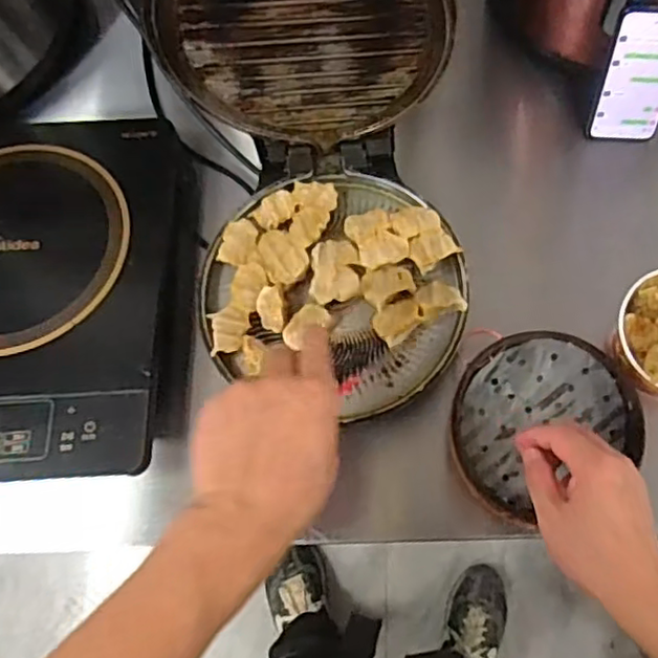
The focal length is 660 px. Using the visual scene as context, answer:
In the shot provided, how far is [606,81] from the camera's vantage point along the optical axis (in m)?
0.62

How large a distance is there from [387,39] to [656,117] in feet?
1.06

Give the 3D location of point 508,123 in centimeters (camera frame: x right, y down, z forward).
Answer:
(25.7, -29.5, 89.3)

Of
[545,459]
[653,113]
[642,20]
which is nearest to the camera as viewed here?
[545,459]

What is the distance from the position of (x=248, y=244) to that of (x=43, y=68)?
1.215 feet

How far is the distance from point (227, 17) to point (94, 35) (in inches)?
16.37

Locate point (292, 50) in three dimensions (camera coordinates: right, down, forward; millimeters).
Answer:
(-29, -238, 552)

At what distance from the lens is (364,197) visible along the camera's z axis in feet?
2.17

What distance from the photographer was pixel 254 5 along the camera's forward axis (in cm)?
51.5

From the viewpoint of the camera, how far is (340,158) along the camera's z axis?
0.66 m

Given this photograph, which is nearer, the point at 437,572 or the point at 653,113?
the point at 653,113

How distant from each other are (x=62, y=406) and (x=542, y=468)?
0.41 metres

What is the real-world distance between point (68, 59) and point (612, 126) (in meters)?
0.65

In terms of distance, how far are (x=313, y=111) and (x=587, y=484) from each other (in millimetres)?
401

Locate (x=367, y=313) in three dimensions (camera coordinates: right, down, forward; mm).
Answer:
(39, -17, 637)

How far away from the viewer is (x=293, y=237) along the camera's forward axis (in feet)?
2.10

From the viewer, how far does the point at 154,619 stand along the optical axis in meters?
0.36

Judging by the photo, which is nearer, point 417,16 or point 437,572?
point 417,16

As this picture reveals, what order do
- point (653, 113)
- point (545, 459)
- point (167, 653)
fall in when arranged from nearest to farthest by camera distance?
point (167, 653)
point (545, 459)
point (653, 113)

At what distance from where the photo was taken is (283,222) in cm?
65.0

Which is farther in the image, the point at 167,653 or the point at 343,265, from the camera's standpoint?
the point at 343,265

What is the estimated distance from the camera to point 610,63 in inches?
23.97

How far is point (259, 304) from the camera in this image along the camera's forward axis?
2.046ft
